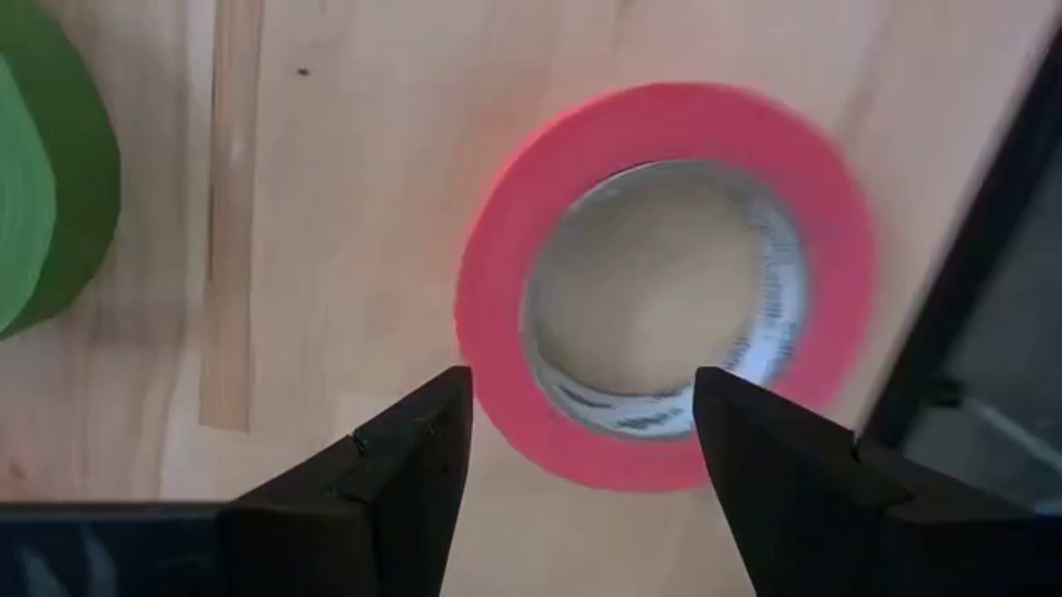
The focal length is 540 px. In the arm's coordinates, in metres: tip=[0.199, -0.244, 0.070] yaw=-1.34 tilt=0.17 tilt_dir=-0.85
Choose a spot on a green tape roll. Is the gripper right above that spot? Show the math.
Green tape roll: at (60, 179)
Spot straight below the gripper: (532, 302)
Error right in the picture ≈ -0.125 m
Error up in the picture ≈ 0.043 m
Picture right, in the arm's axes = (cos(yaw), sin(yaw)) = (cos(-1.34), sin(-1.34)) = (0.229, -0.973)
Picture up, in the arm's axes = (-sin(yaw), cos(yaw)) = (0.973, 0.229)
Move = error right × picture right + error up × picture up = -0.125 × (0.229, -0.973) + 0.043 × (0.973, 0.229) = (0.013, 0.131) m
Target = tip + move = (0.199, -0.244) + (0.013, 0.131) = (0.212, -0.113) m
Length of the move = √(0.013² + 0.131²) = 0.132 m
Lined up (within 0.02 m)? 0.132 ≥ 0.02, so no
